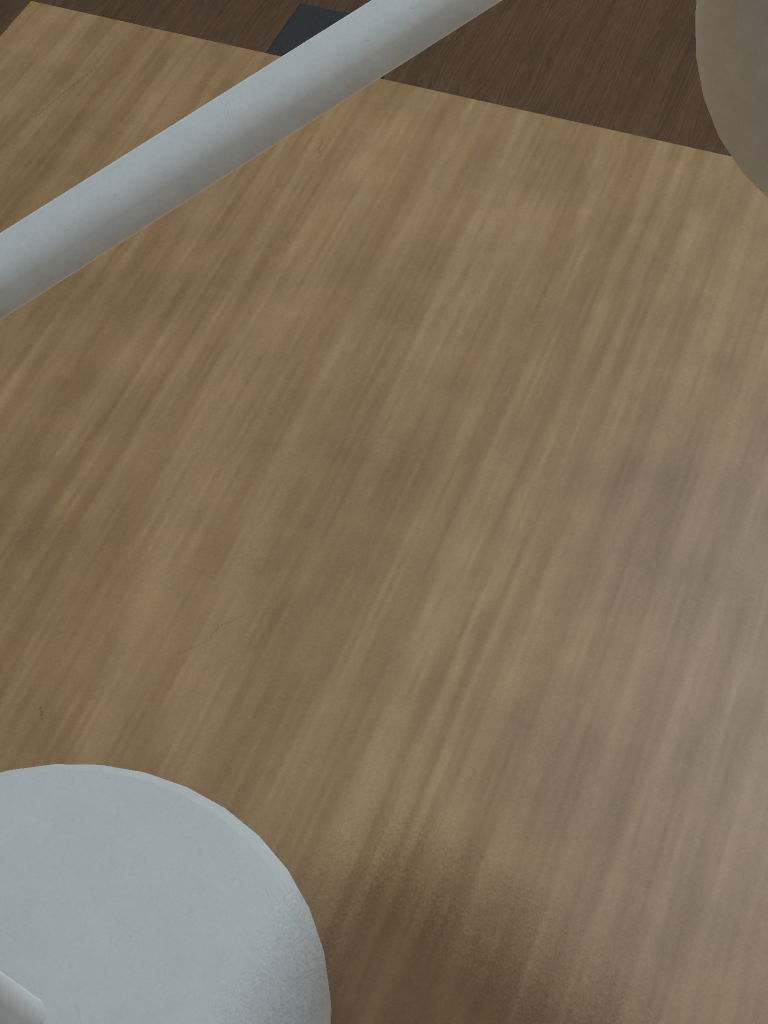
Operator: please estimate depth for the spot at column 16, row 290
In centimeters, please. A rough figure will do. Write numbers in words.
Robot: twenty-eight centimetres
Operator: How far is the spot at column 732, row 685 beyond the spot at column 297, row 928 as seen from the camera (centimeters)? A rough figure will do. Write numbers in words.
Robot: seven centimetres
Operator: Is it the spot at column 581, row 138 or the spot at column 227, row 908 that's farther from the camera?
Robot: the spot at column 581, row 138
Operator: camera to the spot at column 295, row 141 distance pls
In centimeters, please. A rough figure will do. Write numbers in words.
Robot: seventy-three centimetres
